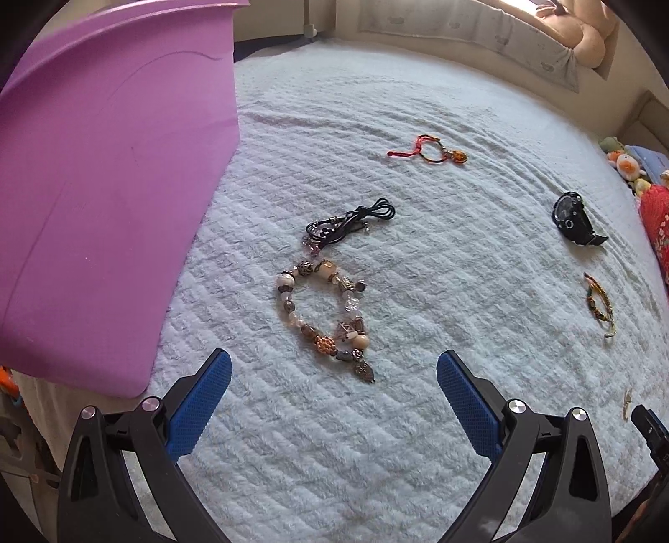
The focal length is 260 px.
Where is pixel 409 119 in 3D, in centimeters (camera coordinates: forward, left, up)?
(31.5, -11.0, 23.7)

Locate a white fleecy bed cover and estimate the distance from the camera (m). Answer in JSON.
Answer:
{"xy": [418, 234], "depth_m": 0.199}

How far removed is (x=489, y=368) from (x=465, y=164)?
24.0cm

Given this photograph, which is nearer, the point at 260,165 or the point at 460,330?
the point at 460,330

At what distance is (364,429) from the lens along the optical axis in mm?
127

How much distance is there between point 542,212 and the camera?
0.23 m

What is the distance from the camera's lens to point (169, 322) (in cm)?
15.5

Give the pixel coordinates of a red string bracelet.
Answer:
(431, 149)

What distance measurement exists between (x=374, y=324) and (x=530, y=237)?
0.655 ft

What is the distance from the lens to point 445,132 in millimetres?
302

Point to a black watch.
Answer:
[575, 219]

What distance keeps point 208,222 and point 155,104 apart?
0.12m

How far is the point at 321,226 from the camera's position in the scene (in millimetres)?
199

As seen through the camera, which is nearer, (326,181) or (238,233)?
(238,233)

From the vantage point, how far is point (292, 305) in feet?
0.54

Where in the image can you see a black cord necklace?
(349, 219)

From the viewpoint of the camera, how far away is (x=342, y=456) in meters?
0.12

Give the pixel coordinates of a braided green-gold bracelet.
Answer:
[600, 303]

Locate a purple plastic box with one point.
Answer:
(105, 188)

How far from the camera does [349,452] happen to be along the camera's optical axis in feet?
0.39

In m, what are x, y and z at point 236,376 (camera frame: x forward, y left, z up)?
(0.139, 0.060, -0.059)

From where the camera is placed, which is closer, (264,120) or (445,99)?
(264,120)

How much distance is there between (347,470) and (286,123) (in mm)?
371
